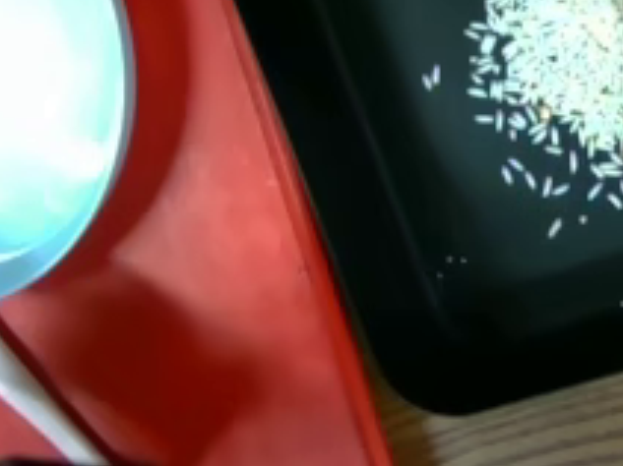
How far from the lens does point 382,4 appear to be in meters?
0.320

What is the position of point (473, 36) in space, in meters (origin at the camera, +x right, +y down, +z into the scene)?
(0.053, -0.065, 0.309)

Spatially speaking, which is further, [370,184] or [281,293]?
[281,293]

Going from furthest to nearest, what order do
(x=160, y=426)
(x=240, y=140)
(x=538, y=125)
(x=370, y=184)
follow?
1. (x=160, y=426)
2. (x=240, y=140)
3. (x=370, y=184)
4. (x=538, y=125)

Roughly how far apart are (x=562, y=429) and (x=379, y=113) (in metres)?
0.127

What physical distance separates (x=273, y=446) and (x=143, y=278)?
0.263 feet

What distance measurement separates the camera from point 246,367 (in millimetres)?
373

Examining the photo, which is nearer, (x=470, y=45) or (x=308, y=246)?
(x=470, y=45)

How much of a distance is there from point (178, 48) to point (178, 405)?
0.447ft

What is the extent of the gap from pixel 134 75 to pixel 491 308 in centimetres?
14.7

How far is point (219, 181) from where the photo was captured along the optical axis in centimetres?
36.1

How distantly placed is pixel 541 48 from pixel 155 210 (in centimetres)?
15.8

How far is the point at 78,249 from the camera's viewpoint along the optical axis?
1.288 ft

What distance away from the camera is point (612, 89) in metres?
0.292

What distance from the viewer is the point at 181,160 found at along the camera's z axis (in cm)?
36.6

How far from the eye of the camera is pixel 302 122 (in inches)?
12.39

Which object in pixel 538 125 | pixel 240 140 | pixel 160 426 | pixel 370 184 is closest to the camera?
pixel 538 125

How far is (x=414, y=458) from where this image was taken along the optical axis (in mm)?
355

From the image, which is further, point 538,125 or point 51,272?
point 51,272

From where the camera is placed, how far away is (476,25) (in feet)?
1.009

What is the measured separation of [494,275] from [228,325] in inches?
4.14

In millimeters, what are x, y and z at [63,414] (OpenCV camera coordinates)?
(-94, 71, 408)

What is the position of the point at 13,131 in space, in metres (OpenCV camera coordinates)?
(-0.109, -0.039, 0.389)
